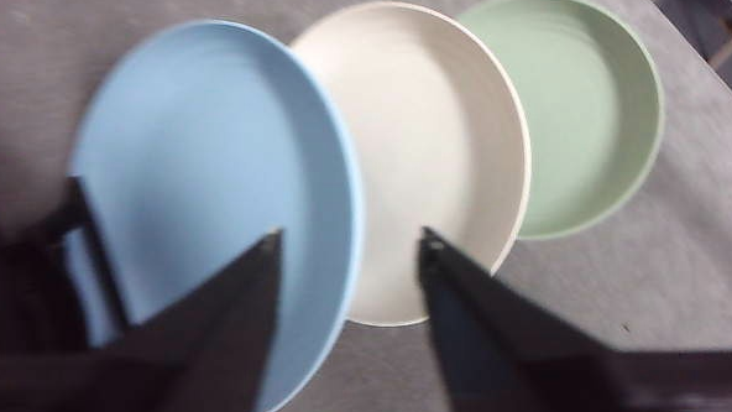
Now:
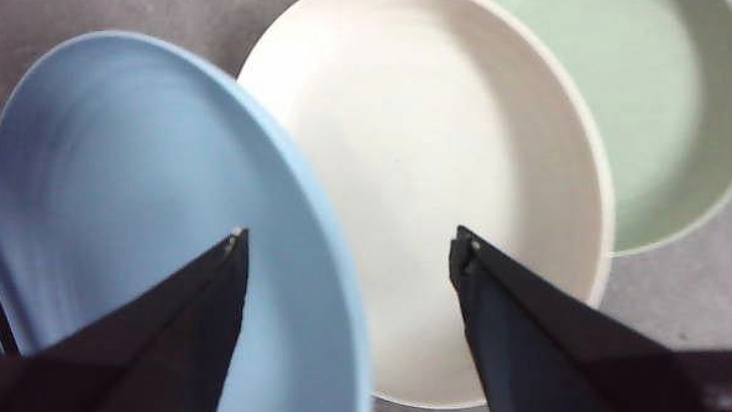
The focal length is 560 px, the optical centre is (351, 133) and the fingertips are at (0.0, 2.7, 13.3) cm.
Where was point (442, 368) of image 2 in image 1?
[402, 299]
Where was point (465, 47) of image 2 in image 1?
[441, 58]
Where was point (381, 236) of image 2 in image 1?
[368, 208]
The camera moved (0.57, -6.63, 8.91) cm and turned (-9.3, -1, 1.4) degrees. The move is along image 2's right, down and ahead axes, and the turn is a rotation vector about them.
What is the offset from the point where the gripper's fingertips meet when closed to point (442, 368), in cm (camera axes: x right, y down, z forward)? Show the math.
In image 1: (402, 299)
Lens distortion: small
With the camera's turn undone = (402, 299) rotated by (9.3, 1, -1.4) degrees = (413, 203)
Disparity in y = 203 - 368 = -165 px
Pixels from centre = 203 - 133 = 70 px
Depth = (focal length * move down - pixels from centre * move ahead) / disparity = (560 * (-6.63) - 70 * 8.91) / (-165) = (-3712.8 - 623.7) / (-165) = -4336.5 / (-165) = 26.3 cm
Right of the camera = (x - centre x) * depth / focal length = (442 - 351) * 26.3 / 560 = 4.3 cm
Down from the camera = (y - centre y) * depth / focal length = (368 - 133) * 26.3 / 560 = 11.0 cm
Offset = (right, down, depth) - fingertips = (4.3, 11.0, 26.3) - (0.0, 2.7, 13.3) = (4.3, 8.3, 13.0) cm
Would closing now pinch that exact spot? no
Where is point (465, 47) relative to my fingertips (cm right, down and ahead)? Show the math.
In image 1: (441, 58)
Lens distortion: small
With the camera's turn undone = (441, 58) rotated by (9.3, 1, -1.4) degrees = (451, -40)
Disparity in y = -40 - 47 = -87 px
Pixels from centre = -40 - 133 = -173 px
Depth = (focal length * move down - pixels from centre * move ahead) / disparity = (560 * (-6.63) - (-173) * 8.91) / (-87) = (-3712.8 - (-1541.43)) / (-87) = -2171.37 / (-87) = 25.0 cm
Right of the camera = (x - centre x) * depth / focal length = (465 - 351) * 25.0 / 560 = 5.1 cm
Down from the camera = (y - centre y) * depth / focal length = (47 - 133) * 25.0 / 560 = -3.8 cm
Offset = (right, down, depth) - fingertips = (5.1, -3.8, 25.0) - (0.0, 2.7, 13.3) = (5.1, -6.5, 11.7) cm
Would closing now pinch that exact spot? no
